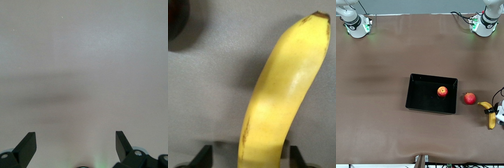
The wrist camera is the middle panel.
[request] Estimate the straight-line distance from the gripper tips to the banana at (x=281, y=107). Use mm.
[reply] Approximately 81 millimeters.
